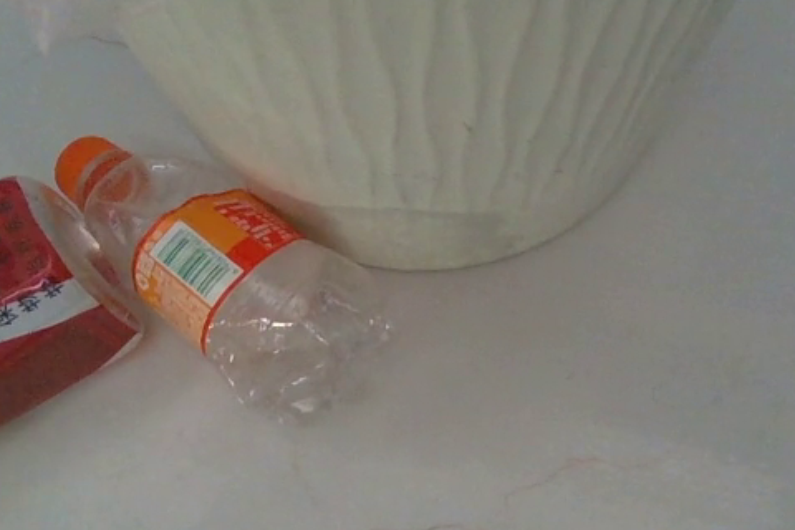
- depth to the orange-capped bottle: 21.8 cm.
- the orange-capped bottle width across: 5.5 cm.
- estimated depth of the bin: 15.6 cm.
